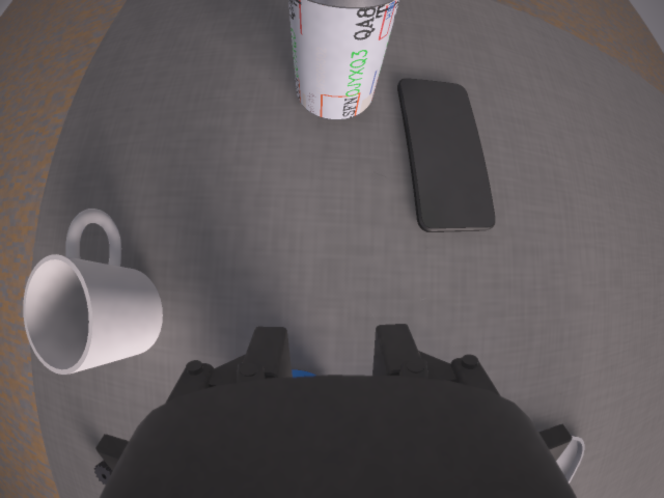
relative depth the phone at pixel <445, 158> wrt the mug at pixel <110, 303>:
8 centimeters
camera-to-pixel <569, 24> distance:
143 centimeters
greater camera distance (the can at pixel <338, 53>, pixel <442, 325>):
Pixel <442, 325>
estimated 3D distance, pixel <108, 400> to the mug at pixel <110, 303>:
13 centimeters
nearest to cam (pixel <108, 400>|pixel <82, 30>):
Pixel <108, 400>
